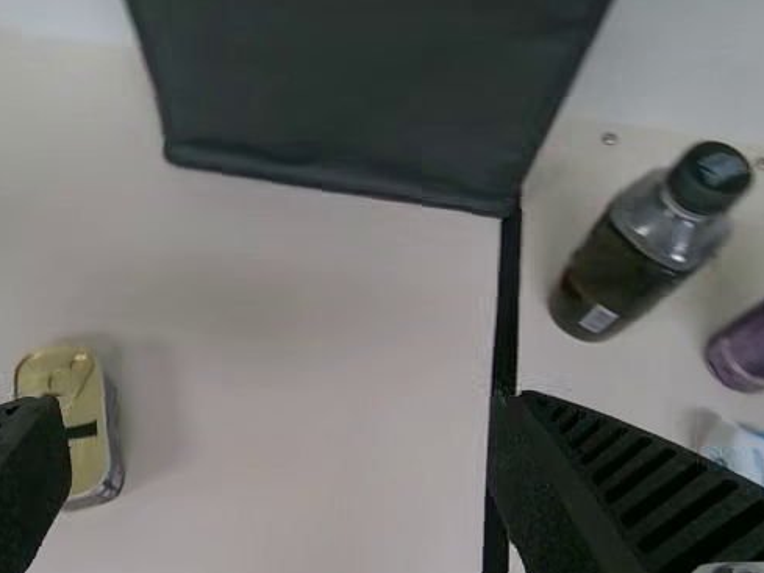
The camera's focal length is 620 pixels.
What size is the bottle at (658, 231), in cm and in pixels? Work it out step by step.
True size ~ 16.6 cm
Edge pixels: (555, 318), (744, 159)
Apparent size = sqrt((744 - 555)**2 + (318 - 159)**2) = 247 px
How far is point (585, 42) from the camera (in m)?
0.378
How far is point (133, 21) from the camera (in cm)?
41.1
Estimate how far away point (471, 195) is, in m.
0.514
